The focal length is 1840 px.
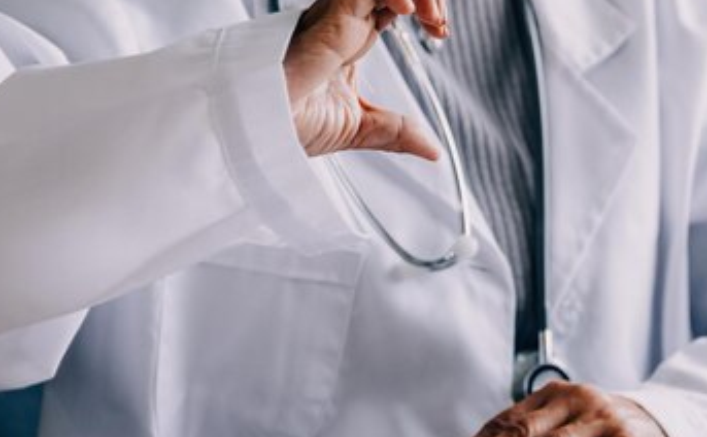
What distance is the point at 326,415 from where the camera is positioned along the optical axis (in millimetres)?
1365

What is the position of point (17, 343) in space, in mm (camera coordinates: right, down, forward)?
(-224, 83, 1243)

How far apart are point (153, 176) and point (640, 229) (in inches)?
21.7

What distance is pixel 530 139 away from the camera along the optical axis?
1.49 metres

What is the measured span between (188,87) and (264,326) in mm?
383

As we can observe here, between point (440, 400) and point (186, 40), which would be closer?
point (186, 40)

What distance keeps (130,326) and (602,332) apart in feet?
1.22

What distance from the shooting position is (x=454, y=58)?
1519 millimetres

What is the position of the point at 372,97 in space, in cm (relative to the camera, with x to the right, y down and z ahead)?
(1, -9, 144)

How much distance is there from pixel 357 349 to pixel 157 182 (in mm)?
346

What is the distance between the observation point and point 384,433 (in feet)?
4.48

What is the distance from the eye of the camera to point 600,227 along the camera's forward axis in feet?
4.85

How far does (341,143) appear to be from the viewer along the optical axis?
3.70ft

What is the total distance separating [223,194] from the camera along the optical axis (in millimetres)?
1060

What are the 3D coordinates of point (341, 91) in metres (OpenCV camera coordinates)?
(-0.01, -0.08, 1.11)

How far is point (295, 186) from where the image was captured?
102 cm

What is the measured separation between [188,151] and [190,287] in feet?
1.17

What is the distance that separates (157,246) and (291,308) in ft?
0.89

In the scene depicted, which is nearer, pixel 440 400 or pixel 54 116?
pixel 54 116

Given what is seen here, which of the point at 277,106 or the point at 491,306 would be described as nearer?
the point at 277,106

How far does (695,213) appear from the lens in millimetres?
1536
